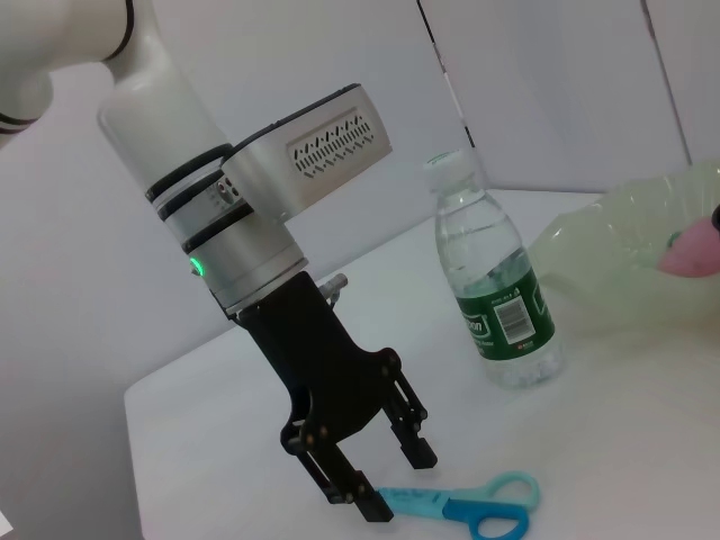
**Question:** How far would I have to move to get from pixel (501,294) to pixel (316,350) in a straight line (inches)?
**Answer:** Best guess: 5.9 inches.

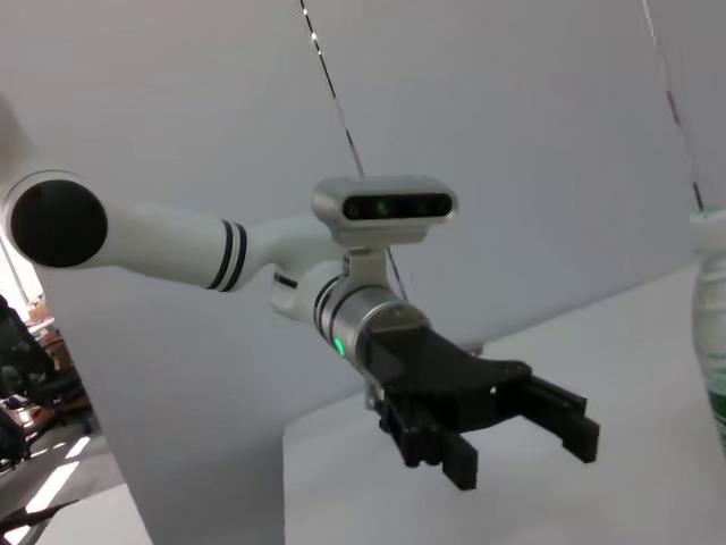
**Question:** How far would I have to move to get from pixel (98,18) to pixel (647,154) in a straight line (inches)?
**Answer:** Best guess: 26.7 inches.

